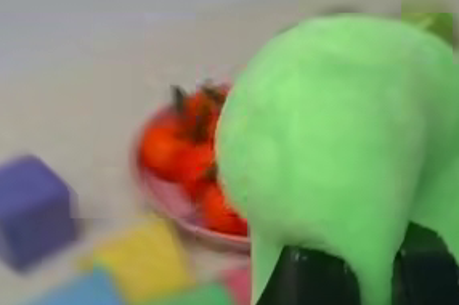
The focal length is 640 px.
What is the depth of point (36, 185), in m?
0.38
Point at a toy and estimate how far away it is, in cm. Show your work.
Pixel: (21, 204)
Endpoints: (2, 164), (48, 256)
Size in the image = sqrt((48 - 2)^2 + (256 - 164)^2) = 103 px
Physical size: about 6.4 cm
Depth = focal length * physical size / size in the image = 640 * 6.4 / 103 = 39.8 cm
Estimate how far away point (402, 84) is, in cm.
9.7
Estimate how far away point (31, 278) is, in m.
0.38
